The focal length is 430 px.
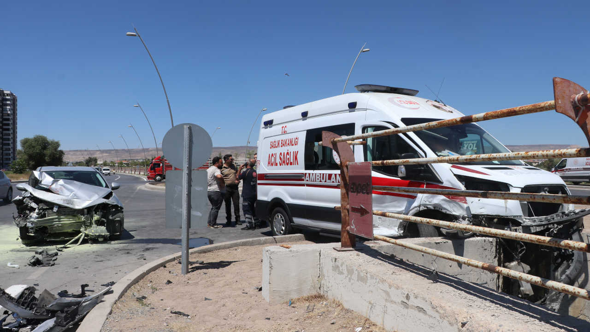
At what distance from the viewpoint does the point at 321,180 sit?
23.9 feet

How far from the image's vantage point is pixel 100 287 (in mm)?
5141

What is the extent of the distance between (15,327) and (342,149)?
3.37 m

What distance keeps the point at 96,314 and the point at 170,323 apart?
2.27 feet

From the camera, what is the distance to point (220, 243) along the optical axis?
724 cm

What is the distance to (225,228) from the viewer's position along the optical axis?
10.9 metres

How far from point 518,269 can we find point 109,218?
23.5 ft

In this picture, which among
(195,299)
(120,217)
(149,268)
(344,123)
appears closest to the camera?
(195,299)

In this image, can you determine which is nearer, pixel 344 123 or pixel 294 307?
pixel 294 307

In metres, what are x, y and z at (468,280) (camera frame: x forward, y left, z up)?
(4.29, -1.73, -1.14)

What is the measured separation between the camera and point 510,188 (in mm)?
4707

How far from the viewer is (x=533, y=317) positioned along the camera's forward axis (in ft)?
7.80

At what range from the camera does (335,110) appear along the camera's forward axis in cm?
716

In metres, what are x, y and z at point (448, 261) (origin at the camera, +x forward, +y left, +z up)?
(4.28, -1.53, -0.95)

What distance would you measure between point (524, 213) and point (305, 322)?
2.61 meters

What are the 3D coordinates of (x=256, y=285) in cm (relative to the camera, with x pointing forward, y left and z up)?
(495, 44, -138)

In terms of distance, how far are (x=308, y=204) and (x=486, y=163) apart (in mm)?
3121

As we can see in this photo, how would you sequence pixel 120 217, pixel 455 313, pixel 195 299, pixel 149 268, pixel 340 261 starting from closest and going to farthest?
pixel 455 313, pixel 340 261, pixel 195 299, pixel 149 268, pixel 120 217

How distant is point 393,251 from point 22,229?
7.07m

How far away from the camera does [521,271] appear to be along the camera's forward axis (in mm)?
4652

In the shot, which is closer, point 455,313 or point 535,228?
point 455,313

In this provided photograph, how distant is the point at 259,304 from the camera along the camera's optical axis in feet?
14.0

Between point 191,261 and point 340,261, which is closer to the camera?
point 340,261
